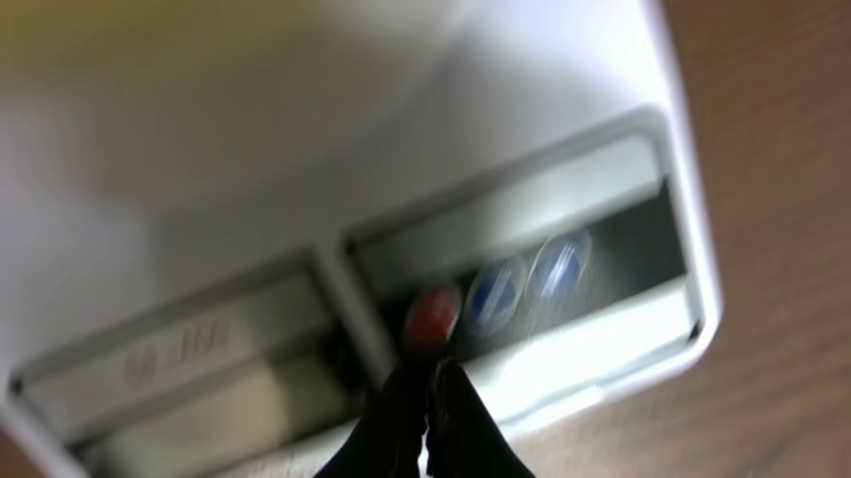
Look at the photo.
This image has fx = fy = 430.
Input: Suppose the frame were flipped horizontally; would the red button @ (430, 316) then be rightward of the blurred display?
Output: no
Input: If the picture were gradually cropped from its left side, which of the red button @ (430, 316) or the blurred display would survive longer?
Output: the red button
